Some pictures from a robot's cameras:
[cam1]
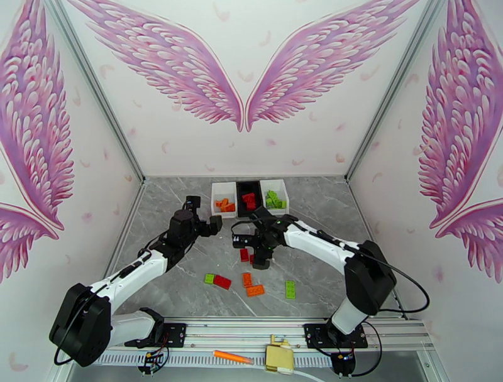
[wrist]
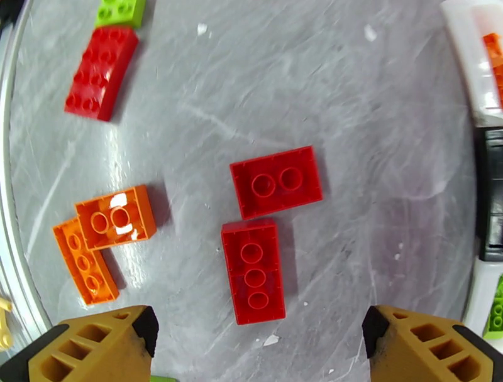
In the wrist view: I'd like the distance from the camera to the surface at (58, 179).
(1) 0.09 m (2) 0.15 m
(2) 0.15 m

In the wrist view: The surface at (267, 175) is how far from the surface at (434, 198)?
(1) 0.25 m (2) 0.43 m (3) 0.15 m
(3) 0.15 m

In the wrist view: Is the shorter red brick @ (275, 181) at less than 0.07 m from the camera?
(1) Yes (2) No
(2) No

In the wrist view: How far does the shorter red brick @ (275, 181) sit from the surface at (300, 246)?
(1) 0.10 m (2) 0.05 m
(2) 0.05 m

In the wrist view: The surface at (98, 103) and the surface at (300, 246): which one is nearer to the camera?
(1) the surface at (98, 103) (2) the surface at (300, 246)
(1) the surface at (98, 103)

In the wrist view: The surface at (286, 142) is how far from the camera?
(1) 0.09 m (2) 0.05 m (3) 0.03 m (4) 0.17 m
(4) 0.17 m

